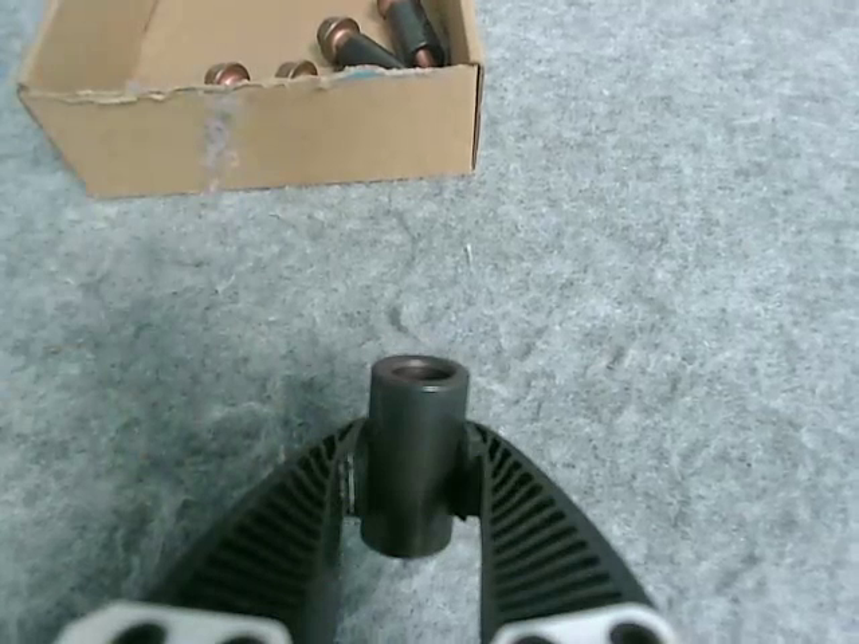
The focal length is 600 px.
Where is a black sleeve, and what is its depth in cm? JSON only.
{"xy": [412, 450], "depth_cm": 11.0}
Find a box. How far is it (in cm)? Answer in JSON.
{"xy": [257, 128], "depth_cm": 21.1}
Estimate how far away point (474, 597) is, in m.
0.162
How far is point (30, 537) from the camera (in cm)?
17.0
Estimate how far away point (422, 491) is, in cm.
11.3
